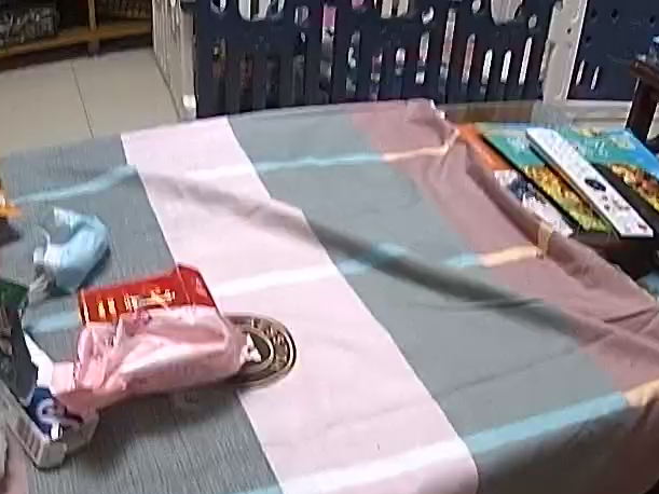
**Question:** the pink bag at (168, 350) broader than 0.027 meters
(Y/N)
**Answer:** Y

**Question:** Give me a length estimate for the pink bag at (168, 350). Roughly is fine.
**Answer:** 0.13 meters

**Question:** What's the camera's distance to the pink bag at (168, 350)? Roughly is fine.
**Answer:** 0.42 meters

